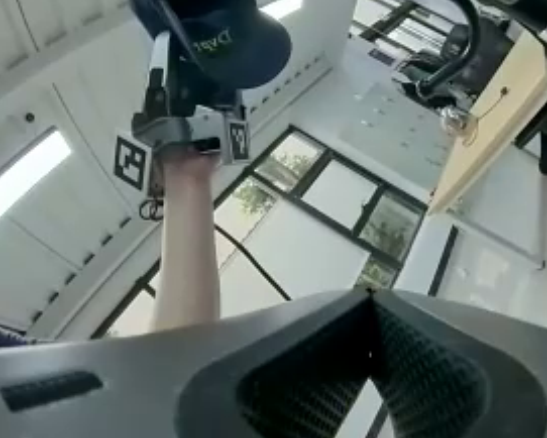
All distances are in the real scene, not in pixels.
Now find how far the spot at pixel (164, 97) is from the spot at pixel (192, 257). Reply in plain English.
Measured point to point, the spot at pixel (192, 257) and the spot at pixel (164, 97) are 0.18 m apart.
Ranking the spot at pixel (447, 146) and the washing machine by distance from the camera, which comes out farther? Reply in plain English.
This image doesn't seem to have a washing machine in it.
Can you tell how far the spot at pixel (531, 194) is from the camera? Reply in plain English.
From the viewpoint of this photo, the spot at pixel (531, 194) is 1.68 m away.
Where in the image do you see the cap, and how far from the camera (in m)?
(206, 35), 0.36 m
